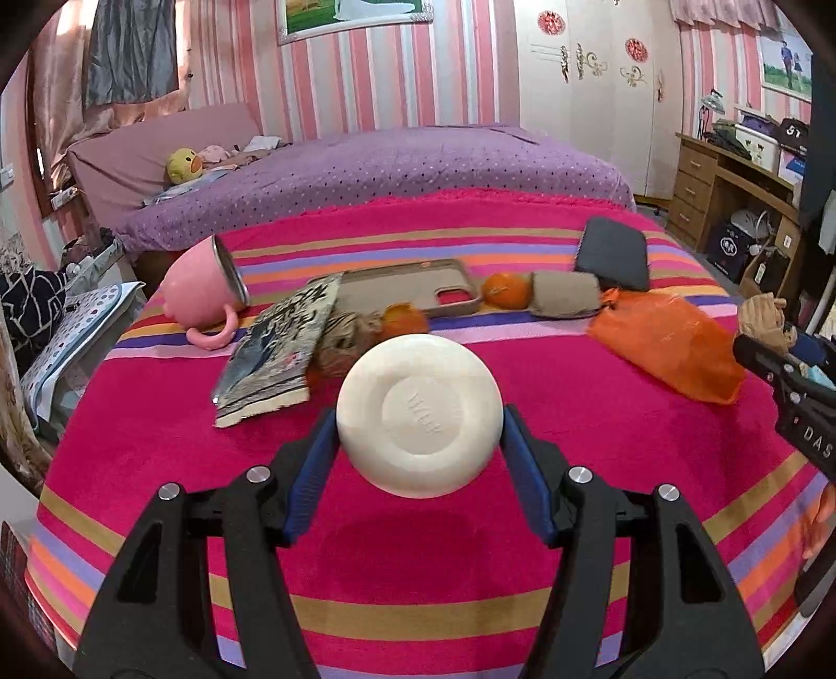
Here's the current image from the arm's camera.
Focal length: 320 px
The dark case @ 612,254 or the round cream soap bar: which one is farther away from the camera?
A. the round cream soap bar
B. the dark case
B. the dark case
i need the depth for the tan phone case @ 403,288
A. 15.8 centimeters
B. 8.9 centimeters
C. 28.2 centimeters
C. 28.2 centimeters
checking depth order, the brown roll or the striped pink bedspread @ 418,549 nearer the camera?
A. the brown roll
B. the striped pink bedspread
B. the striped pink bedspread
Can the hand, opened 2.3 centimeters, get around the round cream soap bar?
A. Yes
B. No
B. No
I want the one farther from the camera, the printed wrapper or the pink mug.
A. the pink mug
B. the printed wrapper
A. the pink mug
